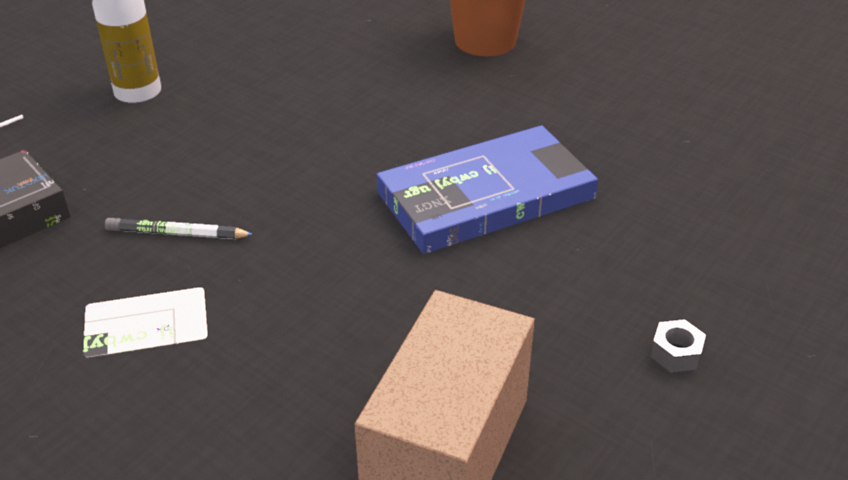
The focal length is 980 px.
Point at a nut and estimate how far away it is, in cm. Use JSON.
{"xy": [679, 337], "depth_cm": 69.4}
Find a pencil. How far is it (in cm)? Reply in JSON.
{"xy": [174, 228], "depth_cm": 78.4}
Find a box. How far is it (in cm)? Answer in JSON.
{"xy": [448, 395], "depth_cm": 56.0}
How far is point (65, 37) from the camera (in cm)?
103.6
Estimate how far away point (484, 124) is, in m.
0.911
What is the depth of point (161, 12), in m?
1.079
